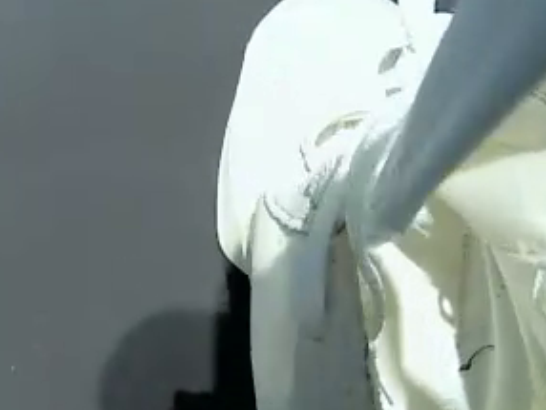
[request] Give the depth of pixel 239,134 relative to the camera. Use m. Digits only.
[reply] 0.177
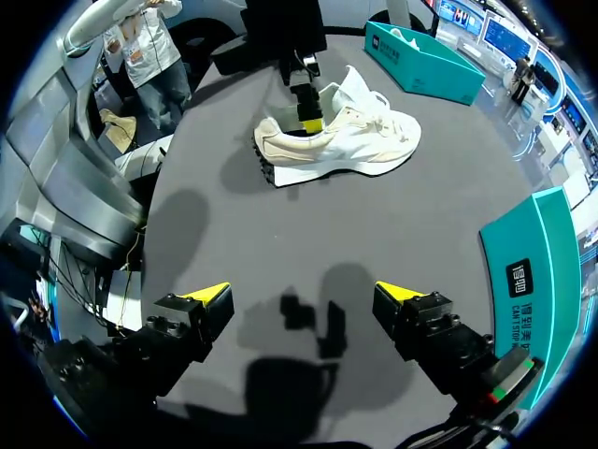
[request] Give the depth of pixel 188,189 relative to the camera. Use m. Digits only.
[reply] 0.316
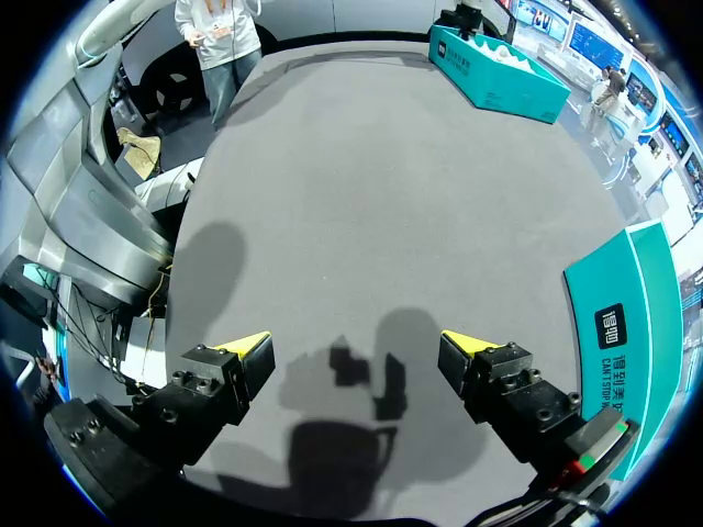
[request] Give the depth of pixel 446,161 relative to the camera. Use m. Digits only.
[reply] 0.342
